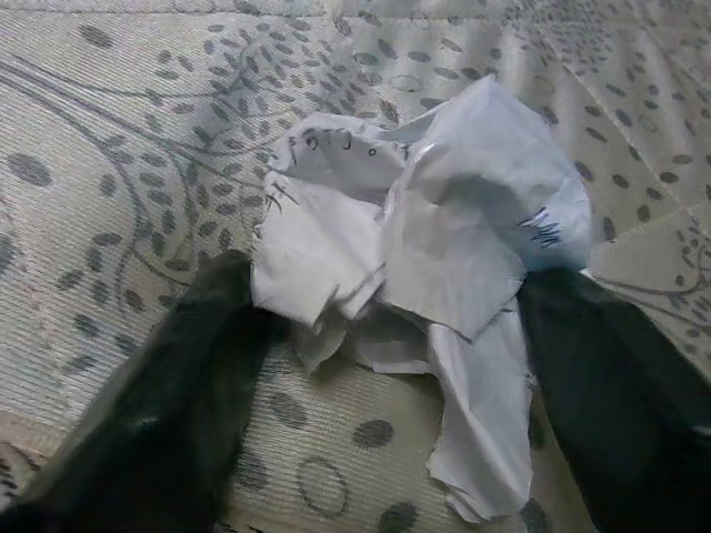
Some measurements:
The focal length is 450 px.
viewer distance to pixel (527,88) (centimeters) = 15
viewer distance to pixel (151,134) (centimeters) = 10
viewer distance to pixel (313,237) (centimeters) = 9
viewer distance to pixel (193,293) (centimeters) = 8
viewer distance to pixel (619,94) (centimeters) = 16
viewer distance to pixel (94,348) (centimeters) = 8
